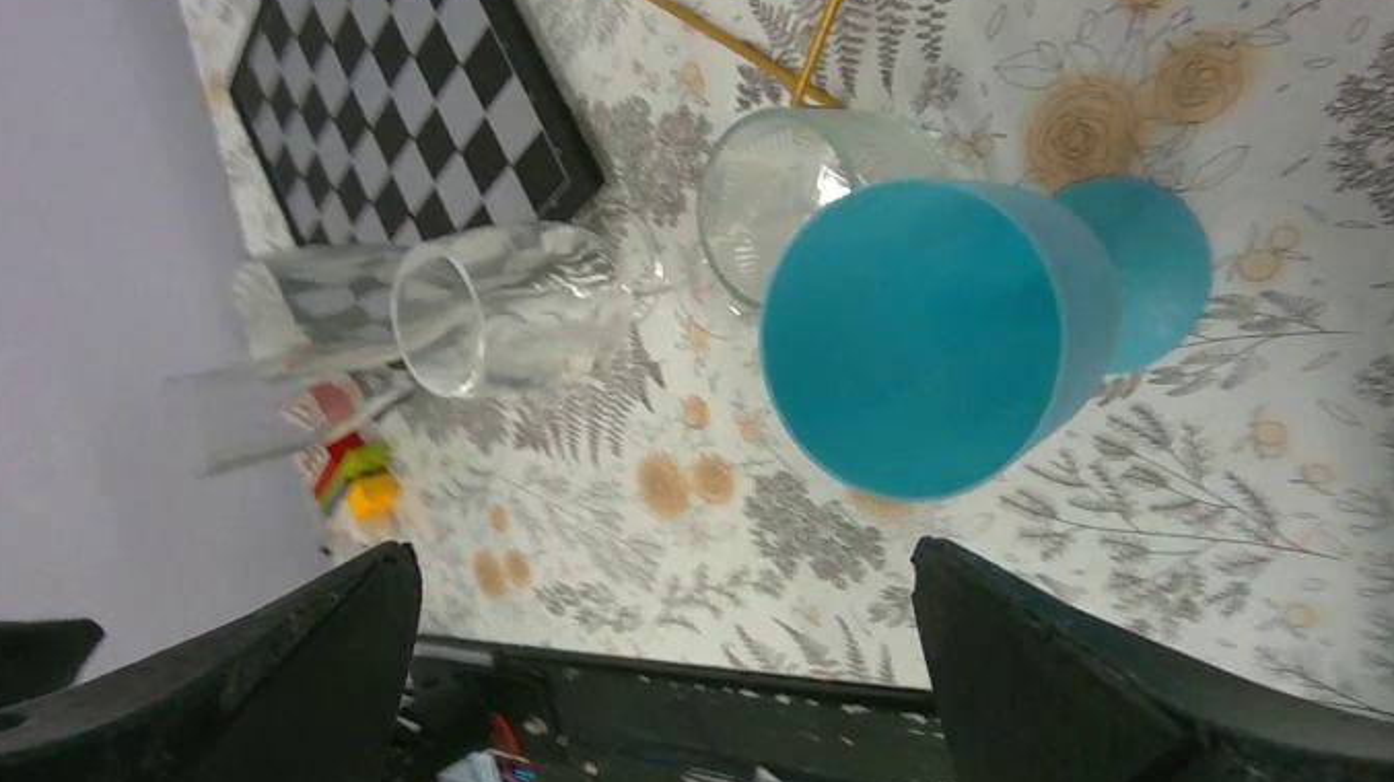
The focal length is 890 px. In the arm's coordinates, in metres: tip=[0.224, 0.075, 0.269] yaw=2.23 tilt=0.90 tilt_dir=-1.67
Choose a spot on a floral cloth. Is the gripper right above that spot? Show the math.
Floral cloth: at (1269, 507)
Going straight down, the gripper lands at: (952, 416)
Error right in the image ≈ 0.052 m
Error up in the image ≈ -0.060 m
Image right, in the arm's axes = (cos(yaw), sin(yaw)) = (cos(2.23), sin(2.23)) = (-0.612, 0.790)
Image up, in the arm's axes = (-sin(yaw), cos(yaw)) = (-0.790, -0.612)
Move = error right × image right + error up × image up = 0.052 × (-0.612, 0.790) + (-0.060) × (-0.790, -0.612) = (0.016, 0.078) m
Goal = tip + move = (0.224, 0.075) + (0.016, 0.078) = (0.240, 0.153) m
Length of the move = √(0.016² + 0.078²) = 0.080 m
Lined up (within 0.02 m)? 0.080 ≥ 0.02, so no
